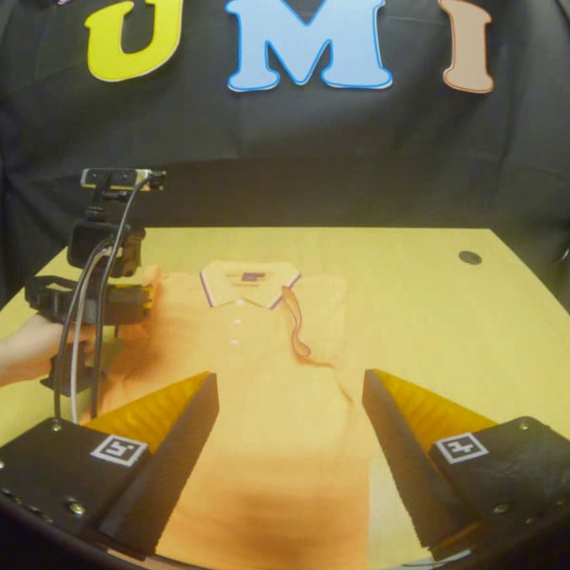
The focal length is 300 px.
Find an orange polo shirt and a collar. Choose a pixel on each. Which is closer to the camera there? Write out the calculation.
Orange polo shirt: at (249, 318), depth ~ 43.5 cm
Collar: at (249, 281), depth ~ 51.0 cm
Depths: 43.5 < 51.0
Answer: orange polo shirt
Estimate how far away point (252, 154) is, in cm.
62.8
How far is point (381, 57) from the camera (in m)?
0.493
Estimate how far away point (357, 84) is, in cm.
53.4
